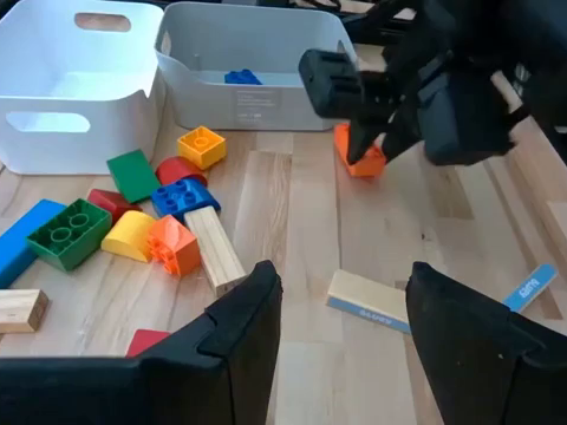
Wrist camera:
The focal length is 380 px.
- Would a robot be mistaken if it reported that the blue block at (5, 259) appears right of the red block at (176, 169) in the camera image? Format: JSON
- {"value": "yes"}
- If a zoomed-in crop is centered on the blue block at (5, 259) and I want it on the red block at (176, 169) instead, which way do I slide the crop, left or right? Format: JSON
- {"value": "right"}
